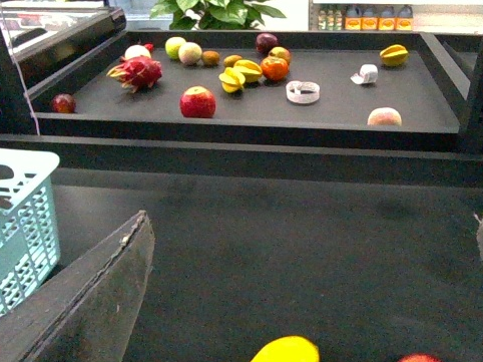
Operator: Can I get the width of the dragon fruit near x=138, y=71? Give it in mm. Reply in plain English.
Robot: About 139 mm.
